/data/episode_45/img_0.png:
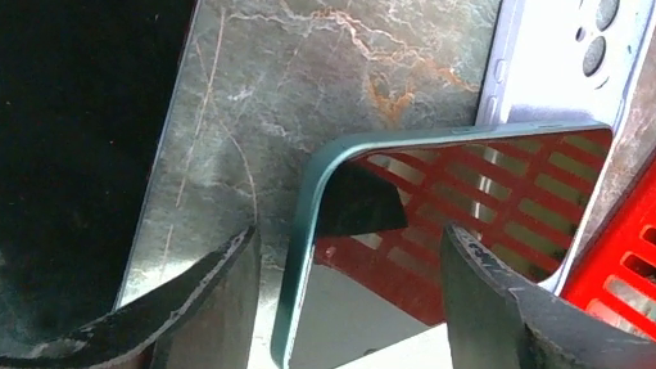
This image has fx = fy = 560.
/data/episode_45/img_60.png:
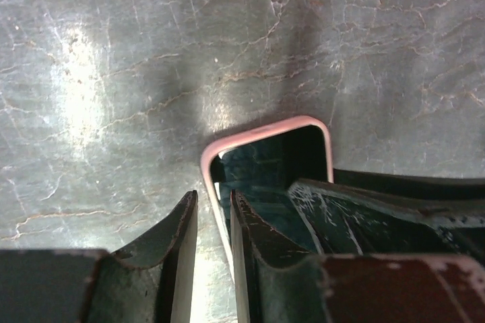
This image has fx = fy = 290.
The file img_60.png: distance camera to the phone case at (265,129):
7 in
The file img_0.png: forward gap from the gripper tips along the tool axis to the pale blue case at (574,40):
3 in
